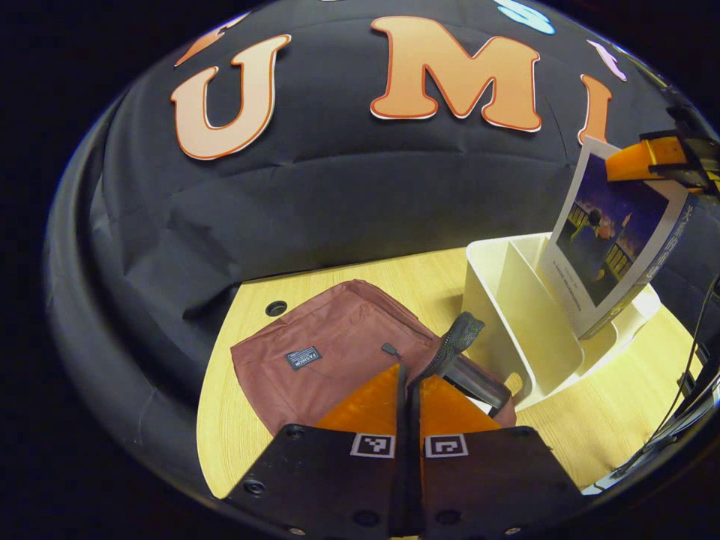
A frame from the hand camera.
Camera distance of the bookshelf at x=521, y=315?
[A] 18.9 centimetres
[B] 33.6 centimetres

[B]

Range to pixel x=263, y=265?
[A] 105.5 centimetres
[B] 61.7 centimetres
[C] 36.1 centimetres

[B]

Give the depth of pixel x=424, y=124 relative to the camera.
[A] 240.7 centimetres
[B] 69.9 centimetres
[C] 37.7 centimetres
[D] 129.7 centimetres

[C]

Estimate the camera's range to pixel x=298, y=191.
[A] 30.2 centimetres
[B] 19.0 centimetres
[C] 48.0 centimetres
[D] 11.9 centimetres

[C]

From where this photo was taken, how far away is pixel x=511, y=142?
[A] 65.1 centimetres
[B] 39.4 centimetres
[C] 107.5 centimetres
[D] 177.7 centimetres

[B]

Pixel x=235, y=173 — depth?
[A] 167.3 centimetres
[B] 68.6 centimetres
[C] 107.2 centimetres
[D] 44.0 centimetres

[D]

